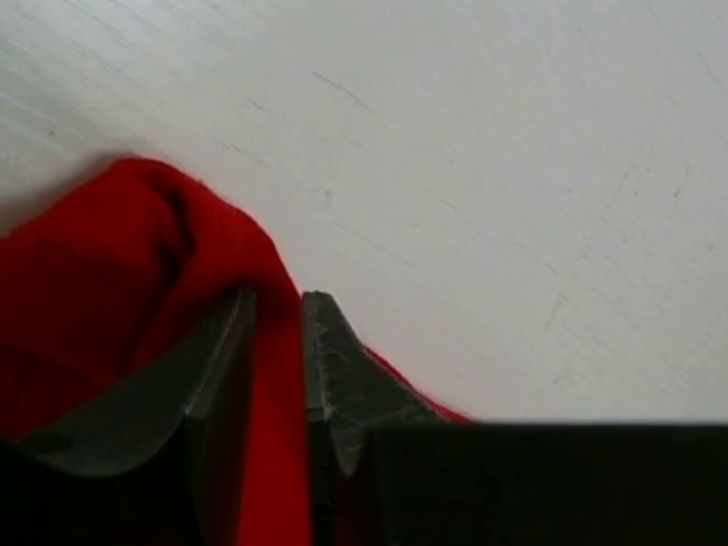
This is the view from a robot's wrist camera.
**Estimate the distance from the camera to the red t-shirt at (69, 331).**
approx. 5.1 in

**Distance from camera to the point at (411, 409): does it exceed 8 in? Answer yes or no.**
no

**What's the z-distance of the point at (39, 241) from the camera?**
approx. 4.8 in

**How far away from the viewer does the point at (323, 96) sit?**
approx. 6.0 in

